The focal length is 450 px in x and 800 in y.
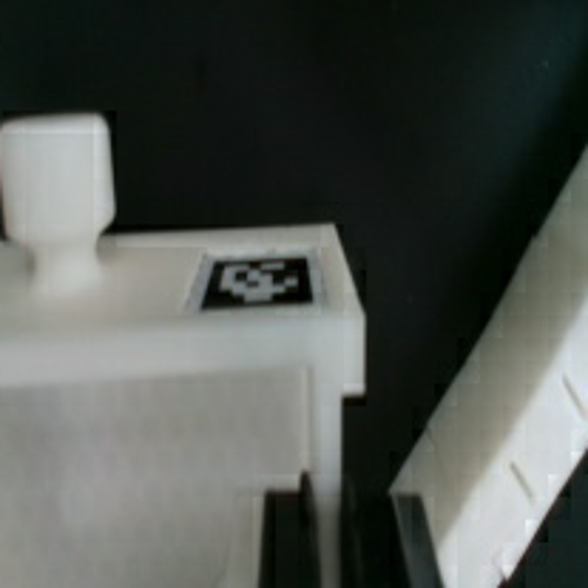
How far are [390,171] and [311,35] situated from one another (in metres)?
0.04

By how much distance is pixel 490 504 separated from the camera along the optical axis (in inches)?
5.20

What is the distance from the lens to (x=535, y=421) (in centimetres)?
12.8

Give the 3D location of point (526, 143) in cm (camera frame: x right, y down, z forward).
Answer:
(7.6, -2.7, 14.4)

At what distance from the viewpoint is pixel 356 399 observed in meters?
0.16

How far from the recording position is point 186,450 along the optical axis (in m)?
0.13

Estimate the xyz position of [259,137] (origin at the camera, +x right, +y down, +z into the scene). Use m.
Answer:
(-0.011, -0.027, 0.139)

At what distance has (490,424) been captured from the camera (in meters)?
0.14

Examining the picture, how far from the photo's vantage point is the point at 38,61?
0.431 feet

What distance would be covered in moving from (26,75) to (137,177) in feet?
0.11

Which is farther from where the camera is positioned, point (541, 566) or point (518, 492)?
point (541, 566)

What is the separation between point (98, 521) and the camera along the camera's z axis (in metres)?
0.13

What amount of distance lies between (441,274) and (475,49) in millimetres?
41

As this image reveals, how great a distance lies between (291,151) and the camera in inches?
5.53

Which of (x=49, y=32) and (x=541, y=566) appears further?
(x=541, y=566)

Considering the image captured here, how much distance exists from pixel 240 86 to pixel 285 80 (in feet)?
0.04

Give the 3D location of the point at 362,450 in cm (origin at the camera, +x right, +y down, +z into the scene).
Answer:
(2.4, 3.2, 16.1)

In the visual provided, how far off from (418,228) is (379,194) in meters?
0.01

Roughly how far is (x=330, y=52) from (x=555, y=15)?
7.0cm

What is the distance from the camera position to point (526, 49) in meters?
0.14

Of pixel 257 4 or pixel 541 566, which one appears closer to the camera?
pixel 257 4
